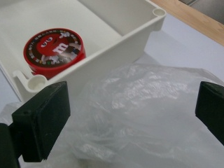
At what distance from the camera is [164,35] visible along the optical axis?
11.63 inches

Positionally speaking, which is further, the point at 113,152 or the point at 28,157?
the point at 113,152

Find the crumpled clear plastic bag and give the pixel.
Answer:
[141, 115]

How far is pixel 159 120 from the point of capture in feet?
0.657

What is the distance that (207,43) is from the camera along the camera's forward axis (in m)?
0.280

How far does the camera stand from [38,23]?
0.314m

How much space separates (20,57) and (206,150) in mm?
312

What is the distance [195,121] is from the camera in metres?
0.197

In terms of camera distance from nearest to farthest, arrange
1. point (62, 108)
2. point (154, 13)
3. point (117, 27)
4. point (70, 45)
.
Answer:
point (62, 108) → point (70, 45) → point (154, 13) → point (117, 27)

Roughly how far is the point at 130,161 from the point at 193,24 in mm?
328

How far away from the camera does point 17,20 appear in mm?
317

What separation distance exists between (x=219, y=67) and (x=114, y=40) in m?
0.192

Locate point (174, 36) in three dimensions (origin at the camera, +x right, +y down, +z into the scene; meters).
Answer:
(0.124, -0.094, 0.292)

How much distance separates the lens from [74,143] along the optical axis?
18.5 centimetres

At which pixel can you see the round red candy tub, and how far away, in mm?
[53, 52], 169 mm

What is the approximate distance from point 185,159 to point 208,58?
183mm

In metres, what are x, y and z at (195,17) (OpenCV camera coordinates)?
(0.205, -0.164, 0.355)

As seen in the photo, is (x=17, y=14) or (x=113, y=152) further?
(x=17, y=14)

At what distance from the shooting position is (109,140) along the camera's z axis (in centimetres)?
18.6
